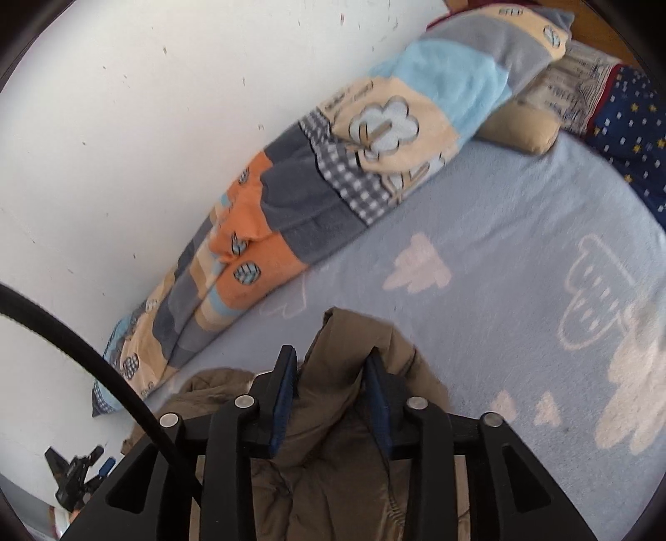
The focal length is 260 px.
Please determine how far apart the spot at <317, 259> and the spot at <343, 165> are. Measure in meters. My estimate is 0.161 meters.
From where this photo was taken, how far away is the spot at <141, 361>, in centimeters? It's about 57.3 centimeters away.
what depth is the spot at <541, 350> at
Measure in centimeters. It's 16.5 centimeters away.
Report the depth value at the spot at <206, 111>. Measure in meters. 0.574 meters, roughly.
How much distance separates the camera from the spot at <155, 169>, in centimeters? The depth is 64.7 centimeters.
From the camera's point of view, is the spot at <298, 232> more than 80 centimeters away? no
